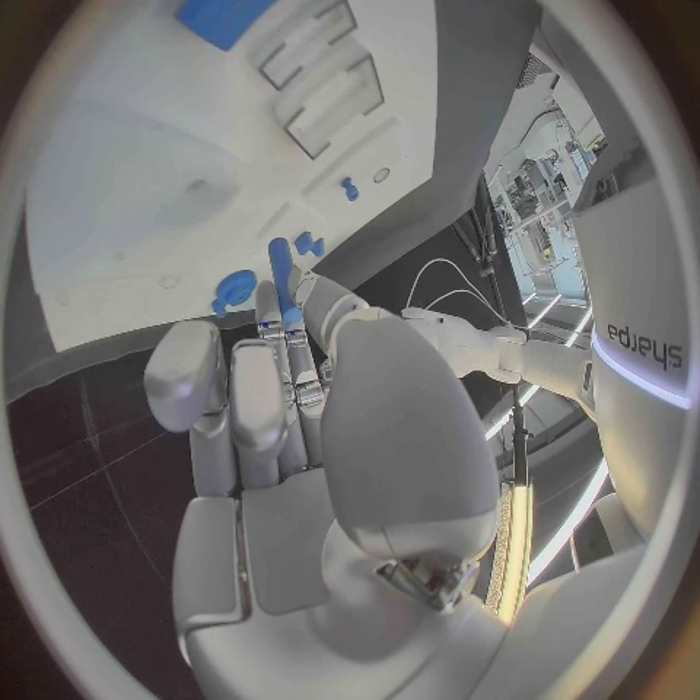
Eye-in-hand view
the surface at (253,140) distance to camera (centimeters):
10.1
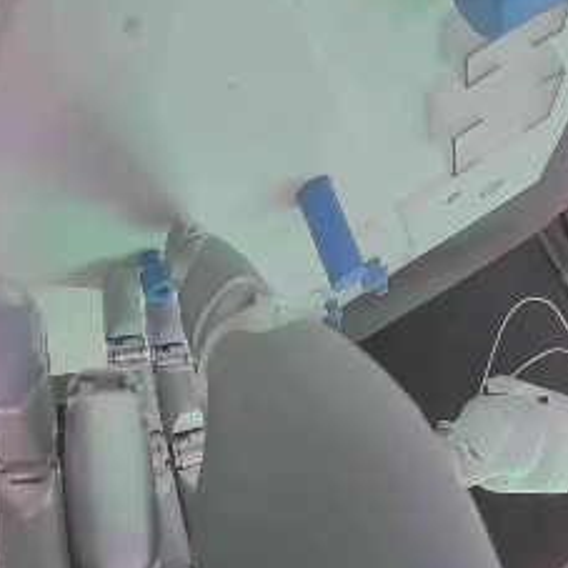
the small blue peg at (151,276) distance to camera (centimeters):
12.9
